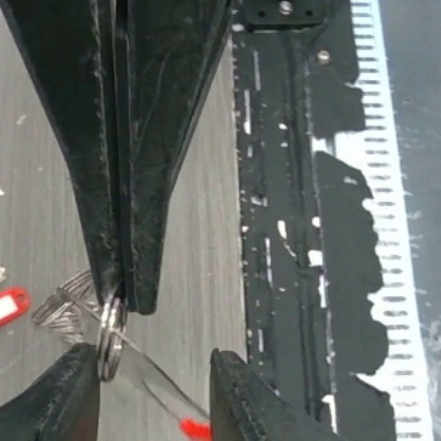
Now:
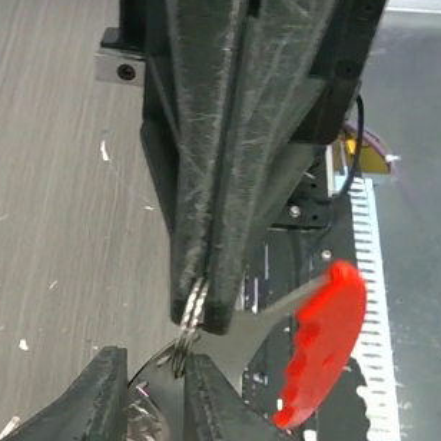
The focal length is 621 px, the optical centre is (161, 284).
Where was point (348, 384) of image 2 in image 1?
[353, 198]
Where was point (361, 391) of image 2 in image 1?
[367, 204]
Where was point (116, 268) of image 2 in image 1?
hidden
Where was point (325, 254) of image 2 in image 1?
[322, 55]
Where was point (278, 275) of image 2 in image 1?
[271, 85]
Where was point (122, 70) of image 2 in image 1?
moved
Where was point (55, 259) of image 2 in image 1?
[19, 91]
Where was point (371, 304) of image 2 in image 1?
[375, 108]
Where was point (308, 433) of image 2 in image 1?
[313, 253]
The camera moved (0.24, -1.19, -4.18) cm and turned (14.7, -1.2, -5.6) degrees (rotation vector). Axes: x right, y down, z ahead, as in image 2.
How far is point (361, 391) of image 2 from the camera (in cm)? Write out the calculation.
Same point in image 1: (367, 204)
Lens distortion: small
Corrected for the turn = (367, 204) rotated by (-14.7, 1.2, 5.6) degrees = (382, 385)
Parallax in x = 382 - 361 = 21 px
Pixels from centre = 382 - 161 = 221 px
Depth = (focal length * move right - pixels from centre * move ahead) / parallax = (621 * 0.24 - 221 * (-4.18)) / 21 = (149.04 - (-923.78)) / 21 = 1072.82 / 21 = 51.1 cm
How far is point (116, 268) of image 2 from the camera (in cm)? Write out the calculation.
Same point in image 1: hidden, so can't triangulate
Estimated depth ~ 58.2 cm
